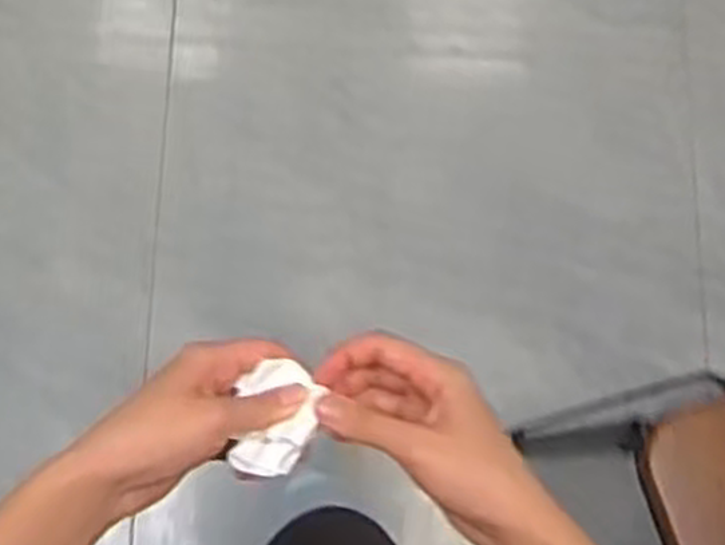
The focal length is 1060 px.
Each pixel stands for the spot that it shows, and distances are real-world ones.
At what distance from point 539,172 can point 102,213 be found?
2.153ft

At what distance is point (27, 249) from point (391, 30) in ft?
2.120

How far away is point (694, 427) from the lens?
1070 mm

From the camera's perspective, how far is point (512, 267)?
1629mm

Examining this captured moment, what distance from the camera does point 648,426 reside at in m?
1.080

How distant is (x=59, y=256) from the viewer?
1520mm

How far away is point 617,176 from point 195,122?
63.2 centimetres

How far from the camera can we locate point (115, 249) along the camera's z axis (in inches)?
59.81

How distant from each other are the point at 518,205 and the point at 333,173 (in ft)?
0.926

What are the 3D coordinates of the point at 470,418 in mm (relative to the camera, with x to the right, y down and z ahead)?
(50, 68, 510)

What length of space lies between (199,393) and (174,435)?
0.027 meters

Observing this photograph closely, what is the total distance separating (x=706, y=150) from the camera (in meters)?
1.562

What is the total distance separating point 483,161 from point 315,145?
0.848 feet

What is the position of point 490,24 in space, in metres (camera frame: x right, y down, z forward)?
(0.197, -0.386, 1.653)

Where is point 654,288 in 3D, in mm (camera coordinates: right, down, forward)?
(411, 21, 1544)

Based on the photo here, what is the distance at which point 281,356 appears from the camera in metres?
0.539

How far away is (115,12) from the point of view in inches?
61.76

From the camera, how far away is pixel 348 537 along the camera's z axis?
2.887 ft
